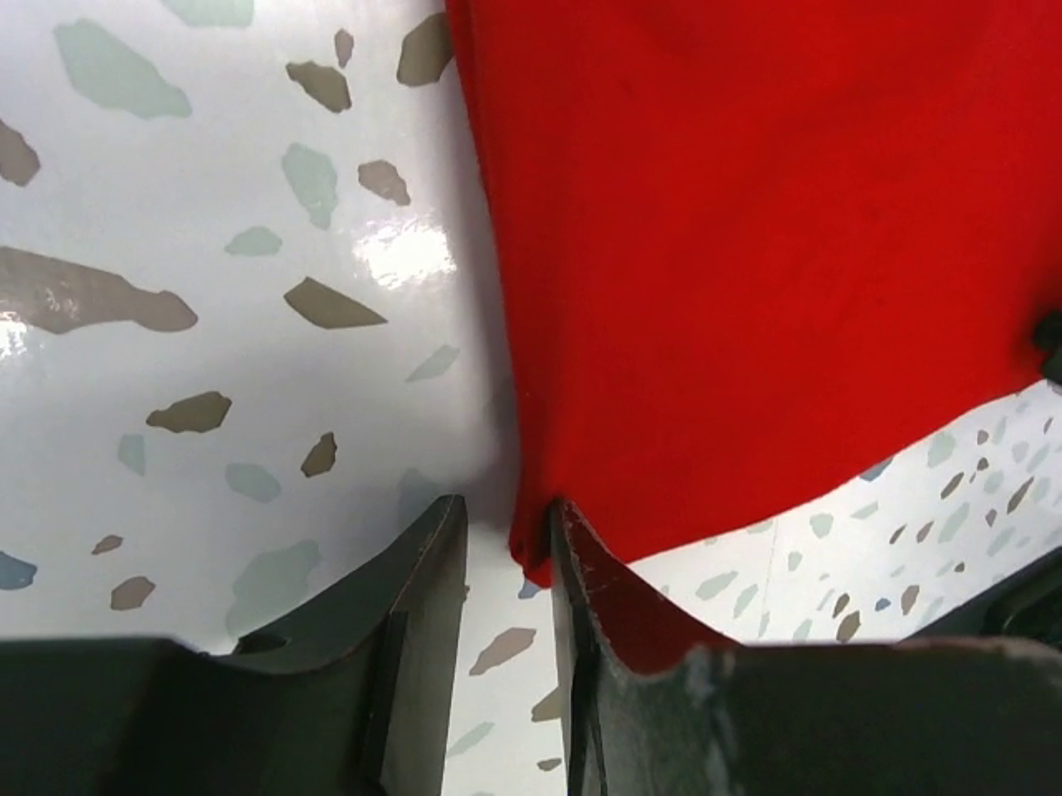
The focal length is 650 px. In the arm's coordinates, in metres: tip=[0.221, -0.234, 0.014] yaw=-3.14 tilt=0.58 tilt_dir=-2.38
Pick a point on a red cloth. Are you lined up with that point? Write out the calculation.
Red cloth: pixel (775, 214)
Spot straight below the gripper: (492, 492)
Error right in the image ≈ 0.068 m
Error up in the image ≈ 0.062 m
Image right, in the arm's axes = (cos(yaw), sin(yaw)) = (cos(-3.14), sin(-3.14)) = (-1.000, -0.002)
Image up, in the arm's axes = (-sin(yaw), cos(yaw)) = (0.002, -1.000)
Move = error right * image right + error up * image up = 0.068 * (-1.000, -0.002) + 0.062 * (0.002, -1.000) = (-0.068, -0.062) m
Target = tip + move = (0.221, -0.234) + (-0.068, -0.062) = (0.153, -0.296) m
Distance to move = sqrt((-0.068)^2 + (-0.062)^2) = 0.092 m
Lined up (within 0.02 m)? 0.092 >= 0.02, so no
